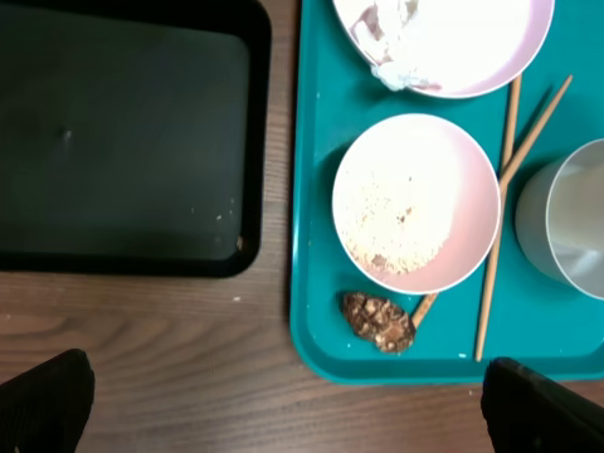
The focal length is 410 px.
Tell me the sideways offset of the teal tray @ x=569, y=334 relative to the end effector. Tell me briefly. For the teal tray: 9.4 inches to the right.
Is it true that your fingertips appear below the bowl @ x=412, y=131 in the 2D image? Yes.
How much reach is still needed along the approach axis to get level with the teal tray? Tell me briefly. Estimated 7.9 inches.
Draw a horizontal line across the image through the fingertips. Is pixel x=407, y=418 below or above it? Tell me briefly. In the image, pixel x=407, y=418 is below the fingertips.
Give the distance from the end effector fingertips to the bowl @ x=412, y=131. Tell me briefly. Distance is 9.0 inches.
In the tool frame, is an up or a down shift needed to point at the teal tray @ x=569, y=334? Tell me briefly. Go down.
